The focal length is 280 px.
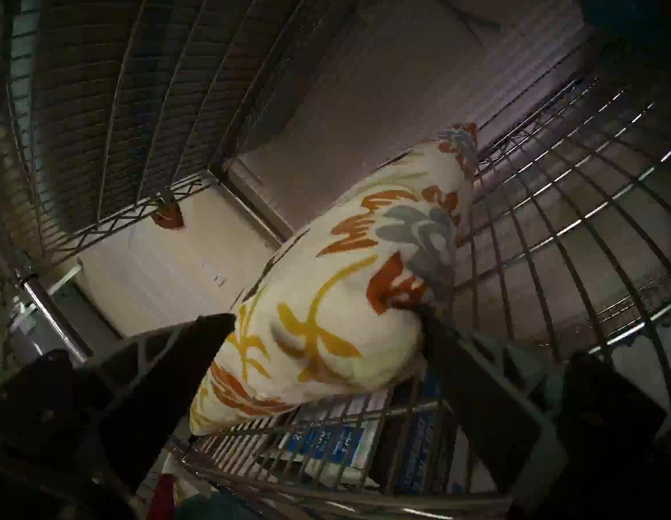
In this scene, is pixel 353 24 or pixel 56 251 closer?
pixel 56 251

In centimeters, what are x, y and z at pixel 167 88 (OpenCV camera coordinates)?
(-20.6, -21.1, 29.8)

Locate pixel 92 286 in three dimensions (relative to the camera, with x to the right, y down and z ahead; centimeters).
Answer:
(-159.7, 19.0, 160.6)

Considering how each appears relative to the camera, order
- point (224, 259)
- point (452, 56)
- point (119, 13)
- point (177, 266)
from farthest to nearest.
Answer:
1. point (177, 266)
2. point (224, 259)
3. point (452, 56)
4. point (119, 13)

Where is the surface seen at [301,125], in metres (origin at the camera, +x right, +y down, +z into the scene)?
(-0.079, -0.325, 0.648)

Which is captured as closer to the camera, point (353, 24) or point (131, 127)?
point (131, 127)

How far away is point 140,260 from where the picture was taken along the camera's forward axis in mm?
1203

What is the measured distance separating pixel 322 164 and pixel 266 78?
0.260m

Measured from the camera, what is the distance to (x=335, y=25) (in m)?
0.466

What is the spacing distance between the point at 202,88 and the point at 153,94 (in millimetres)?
82

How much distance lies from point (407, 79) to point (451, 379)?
588 mm

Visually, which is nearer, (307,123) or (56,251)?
(56,251)

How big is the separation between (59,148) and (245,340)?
11.79 inches

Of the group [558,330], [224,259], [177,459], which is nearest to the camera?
[177,459]

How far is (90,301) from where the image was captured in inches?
68.50

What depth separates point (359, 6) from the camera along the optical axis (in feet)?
1.511

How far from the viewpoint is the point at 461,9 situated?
0.409 m

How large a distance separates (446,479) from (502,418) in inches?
9.67

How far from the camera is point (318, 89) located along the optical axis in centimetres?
58.6

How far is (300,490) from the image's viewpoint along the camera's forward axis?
151mm

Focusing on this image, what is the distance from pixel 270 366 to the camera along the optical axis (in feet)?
0.493

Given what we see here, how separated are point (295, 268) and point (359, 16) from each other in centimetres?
58.6

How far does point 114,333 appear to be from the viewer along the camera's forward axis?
1764 mm
